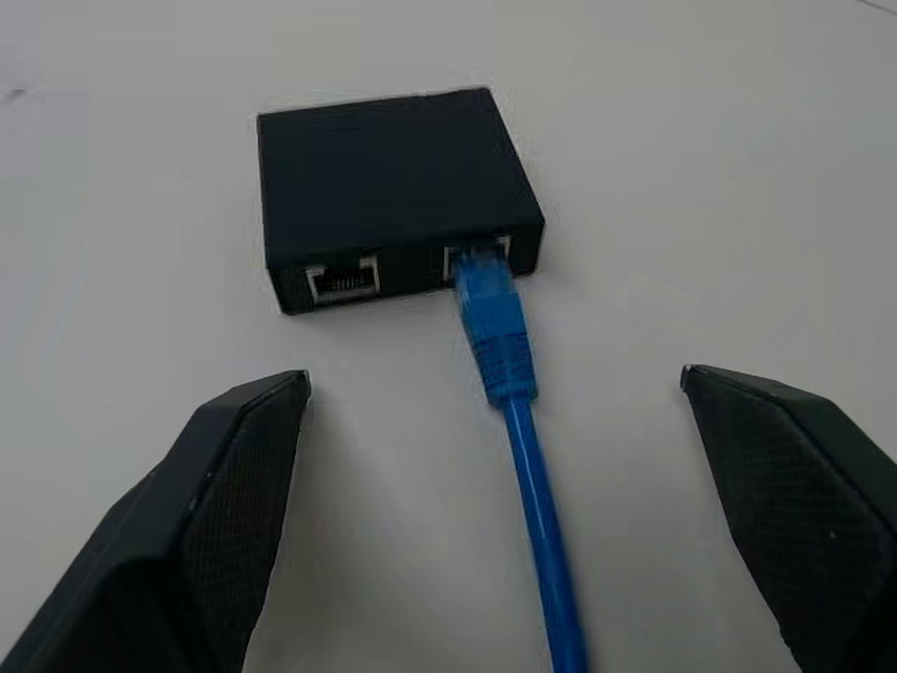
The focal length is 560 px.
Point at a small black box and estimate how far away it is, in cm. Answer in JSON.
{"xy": [391, 191], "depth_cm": 11.7}
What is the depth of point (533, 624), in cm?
9.0
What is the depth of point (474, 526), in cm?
9.8
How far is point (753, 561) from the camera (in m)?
0.08
